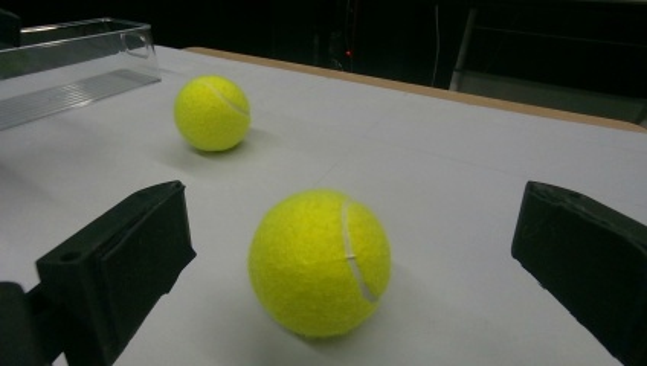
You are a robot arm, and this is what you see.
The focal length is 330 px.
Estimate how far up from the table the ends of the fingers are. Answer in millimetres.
The drop is 83 mm.
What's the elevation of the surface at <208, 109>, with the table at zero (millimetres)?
It's 48 mm up.
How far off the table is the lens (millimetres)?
It's 153 mm up.
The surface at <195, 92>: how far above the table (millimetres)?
It's 59 mm up.
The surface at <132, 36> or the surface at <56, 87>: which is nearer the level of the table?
The surface at <56, 87> is lower.
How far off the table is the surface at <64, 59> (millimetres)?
Its height is 56 mm.
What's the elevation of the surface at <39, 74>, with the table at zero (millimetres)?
Its height is 46 mm.
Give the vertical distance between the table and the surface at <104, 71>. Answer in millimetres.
It's 32 mm up.
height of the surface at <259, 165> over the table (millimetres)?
It's 0 mm up.
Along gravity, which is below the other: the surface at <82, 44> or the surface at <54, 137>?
It's the surface at <54, 137>.
